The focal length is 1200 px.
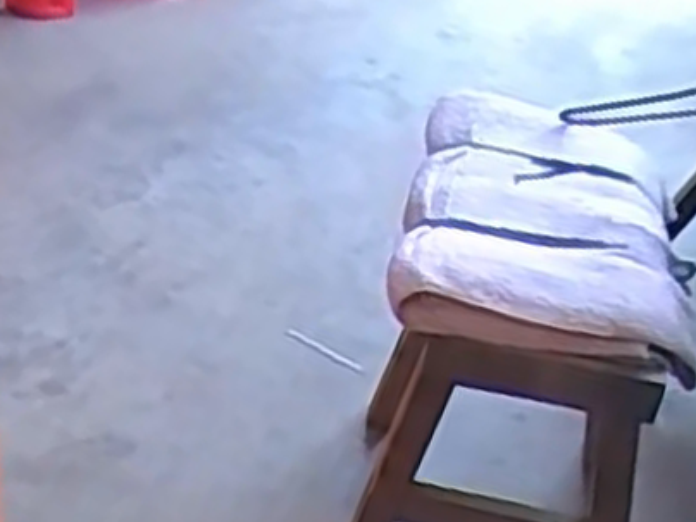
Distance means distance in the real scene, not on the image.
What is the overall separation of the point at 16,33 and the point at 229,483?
1212 millimetres

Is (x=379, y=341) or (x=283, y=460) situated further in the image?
(x=379, y=341)

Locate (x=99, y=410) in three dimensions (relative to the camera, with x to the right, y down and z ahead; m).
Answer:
(-0.268, 0.161, 1.272)

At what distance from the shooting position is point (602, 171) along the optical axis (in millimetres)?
1070

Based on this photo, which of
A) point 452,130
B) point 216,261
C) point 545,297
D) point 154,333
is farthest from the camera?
point 216,261

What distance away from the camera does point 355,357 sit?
1359 millimetres

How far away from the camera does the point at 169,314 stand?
1.350 meters

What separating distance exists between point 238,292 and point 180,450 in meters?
0.302

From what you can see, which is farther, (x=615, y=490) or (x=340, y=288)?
(x=340, y=288)

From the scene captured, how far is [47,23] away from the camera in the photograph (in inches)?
80.32

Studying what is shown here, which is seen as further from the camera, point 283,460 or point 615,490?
point 283,460

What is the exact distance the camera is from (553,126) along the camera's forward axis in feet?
3.728

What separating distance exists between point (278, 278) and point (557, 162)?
1.604ft

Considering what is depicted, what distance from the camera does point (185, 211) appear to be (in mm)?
1605

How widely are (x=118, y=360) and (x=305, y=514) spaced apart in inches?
12.04

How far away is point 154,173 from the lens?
5.575 feet

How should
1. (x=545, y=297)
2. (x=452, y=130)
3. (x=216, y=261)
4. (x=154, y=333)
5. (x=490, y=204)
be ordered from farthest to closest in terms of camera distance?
(x=216, y=261), (x=154, y=333), (x=452, y=130), (x=490, y=204), (x=545, y=297)

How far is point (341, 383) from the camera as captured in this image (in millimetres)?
1317

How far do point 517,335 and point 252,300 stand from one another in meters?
0.618

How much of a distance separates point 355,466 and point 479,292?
366 millimetres

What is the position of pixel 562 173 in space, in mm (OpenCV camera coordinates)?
(186, -76, 1067)

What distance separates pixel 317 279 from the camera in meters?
1.469

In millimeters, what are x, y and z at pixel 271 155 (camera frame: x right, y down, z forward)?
(-102, -139, 1601)
